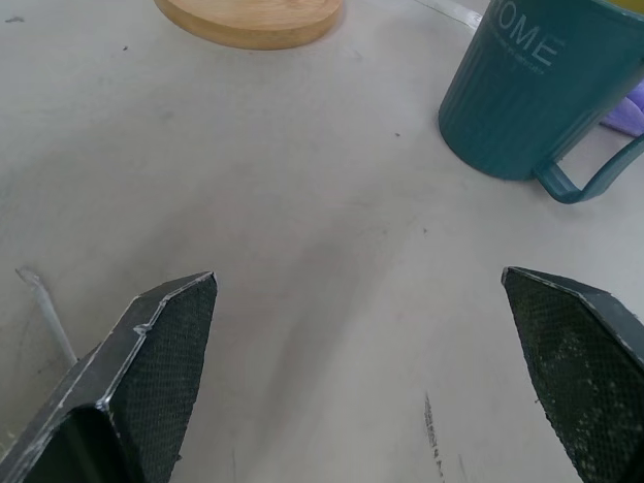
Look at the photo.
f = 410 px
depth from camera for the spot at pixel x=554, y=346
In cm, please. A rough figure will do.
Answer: 8
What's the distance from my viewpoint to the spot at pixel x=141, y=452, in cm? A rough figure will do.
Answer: 6
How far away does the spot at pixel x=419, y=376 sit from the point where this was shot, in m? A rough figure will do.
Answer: 0.15
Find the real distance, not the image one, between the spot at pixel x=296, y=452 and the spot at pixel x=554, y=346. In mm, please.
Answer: 86
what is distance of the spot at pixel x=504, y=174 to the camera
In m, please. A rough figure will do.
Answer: 0.21
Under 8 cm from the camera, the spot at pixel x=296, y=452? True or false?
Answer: False.
